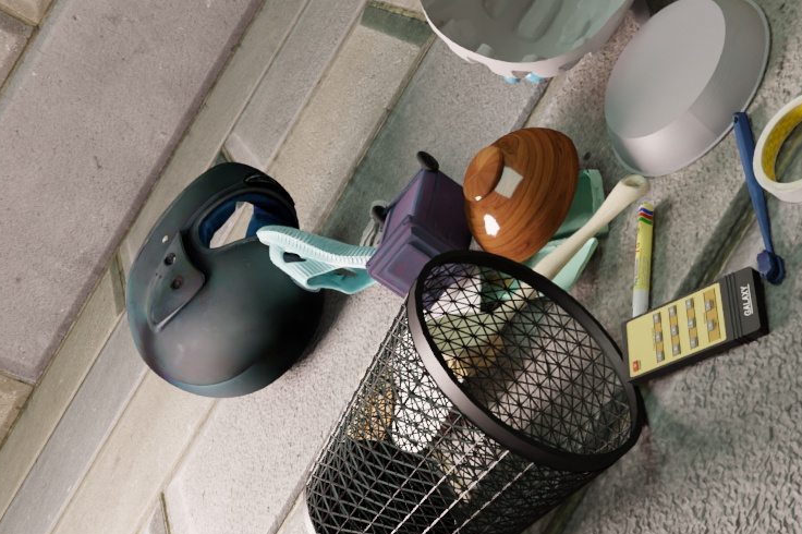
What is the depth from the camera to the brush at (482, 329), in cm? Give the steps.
Edges: (637, 175), (456, 376)
Physical size across the line of sight ≈ 25.2 cm
Apparent size = sqrt((637 - 456)^2 + (376 - 175)^2) = 270 px
Focal length ≈ 1000 px
Depth = focal length * physical size / apparent size = 1000 * 25.2 / 270 = 93.3 cm
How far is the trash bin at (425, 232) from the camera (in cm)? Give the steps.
Edges: (458, 183), (377, 283)
Physical size across the line of sight ≈ 13.8 cm
Apparent size = sqrt((458 - 377)^2 + (283 - 183)^2) = 129 px
Depth = focal length * physical size / apparent size = 1000 * 13.8 / 129 = 107.0 cm
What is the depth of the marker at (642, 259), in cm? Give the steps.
Edges: (647, 203), (640, 314)
Physical size across the line of sight ≈ 10.0 cm
Apparent size = sqrt((647 - 640)^2 + (314 - 203)^2) = 111 px
Depth = focal length * physical size / apparent size = 1000 * 10.0 / 111 = 90.1 cm
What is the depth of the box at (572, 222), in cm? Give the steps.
Edges: (593, 168), (531, 267)
Physical size across the line of sight ≈ 12.0 cm
Apparent size = sqrt((593 - 531)^2 + (267 - 168)^2) = 117 px
Depth = focal length * physical size / apparent size = 1000 * 12.0 / 117 = 102.6 cm
